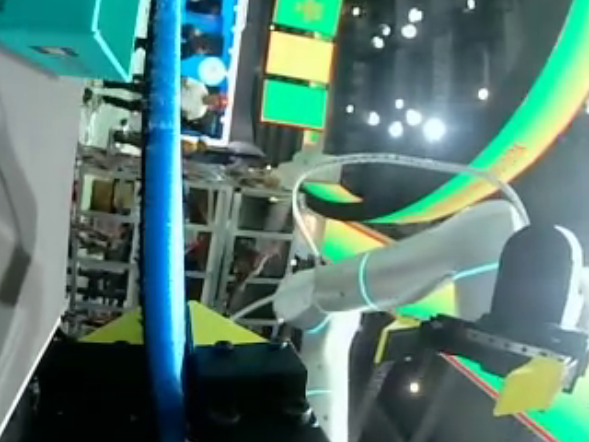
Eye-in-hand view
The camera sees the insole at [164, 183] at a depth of 63 millimetres.
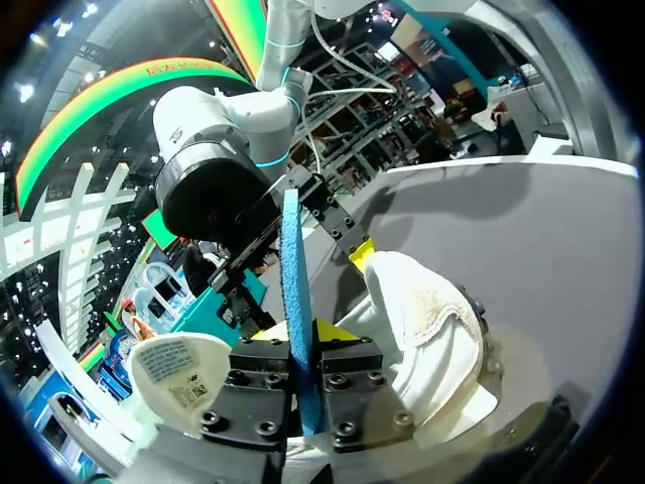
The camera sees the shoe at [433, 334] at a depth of 65 millimetres.
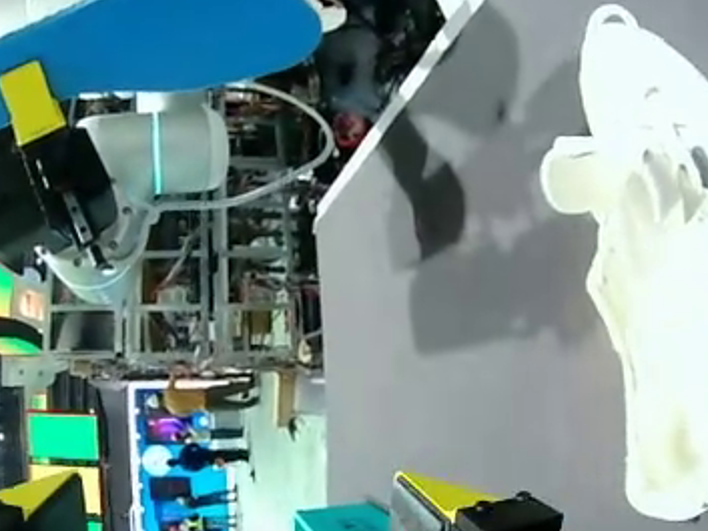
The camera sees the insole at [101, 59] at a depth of 171 millimetres.
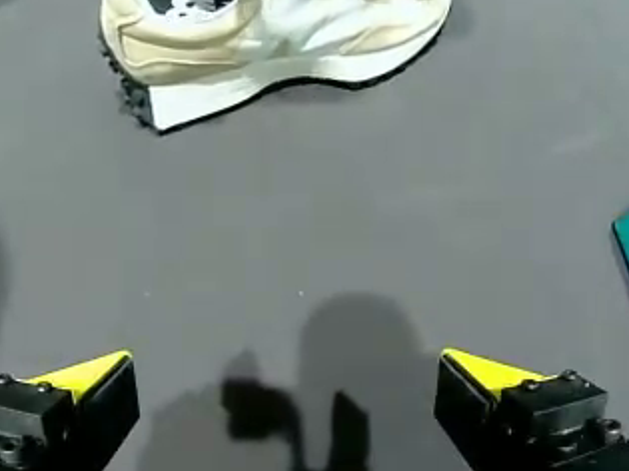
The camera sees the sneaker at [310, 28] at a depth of 254 millimetres.
